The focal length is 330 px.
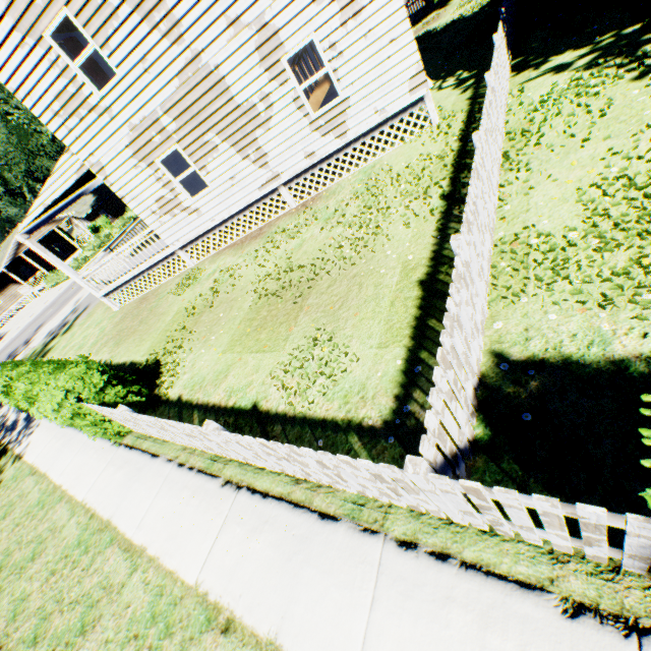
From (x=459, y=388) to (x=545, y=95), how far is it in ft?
25.7

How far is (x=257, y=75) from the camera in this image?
876 cm

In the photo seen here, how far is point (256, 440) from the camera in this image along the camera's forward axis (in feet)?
10.5

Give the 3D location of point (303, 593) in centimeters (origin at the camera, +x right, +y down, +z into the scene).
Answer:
(-22, 265, 322)

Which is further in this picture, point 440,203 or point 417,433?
point 440,203

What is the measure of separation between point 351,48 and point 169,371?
30.8ft

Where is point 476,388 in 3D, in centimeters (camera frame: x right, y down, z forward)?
(166, 69, 357)

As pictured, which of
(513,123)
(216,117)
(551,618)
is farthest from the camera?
(216,117)

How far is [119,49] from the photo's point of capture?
851 centimetres

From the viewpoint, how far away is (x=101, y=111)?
31.2 ft

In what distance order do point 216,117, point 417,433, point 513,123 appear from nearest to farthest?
point 417,433, point 513,123, point 216,117

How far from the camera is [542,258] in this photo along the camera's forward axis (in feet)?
14.3

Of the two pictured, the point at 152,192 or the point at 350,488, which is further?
the point at 152,192

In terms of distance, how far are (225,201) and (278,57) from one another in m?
4.49

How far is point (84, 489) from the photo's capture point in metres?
6.53

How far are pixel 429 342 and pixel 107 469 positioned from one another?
6761 millimetres

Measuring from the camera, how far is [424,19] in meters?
22.8

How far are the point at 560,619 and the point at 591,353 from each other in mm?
2338

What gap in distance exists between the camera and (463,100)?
9555 millimetres

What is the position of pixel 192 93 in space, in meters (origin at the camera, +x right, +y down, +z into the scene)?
(-3.71, -6.50, 9.10)

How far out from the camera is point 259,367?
6.25 metres

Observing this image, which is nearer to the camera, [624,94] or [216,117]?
[624,94]

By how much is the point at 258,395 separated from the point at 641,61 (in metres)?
9.49
